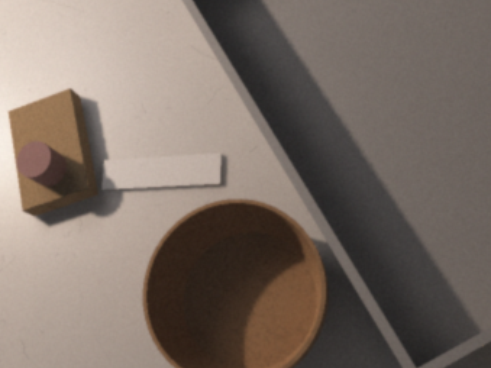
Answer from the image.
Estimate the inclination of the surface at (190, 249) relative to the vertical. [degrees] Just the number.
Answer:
19
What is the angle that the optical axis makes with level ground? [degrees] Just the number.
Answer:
68
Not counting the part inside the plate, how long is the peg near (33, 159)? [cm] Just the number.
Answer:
2.2
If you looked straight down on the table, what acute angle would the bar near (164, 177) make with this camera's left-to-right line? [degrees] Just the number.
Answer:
1
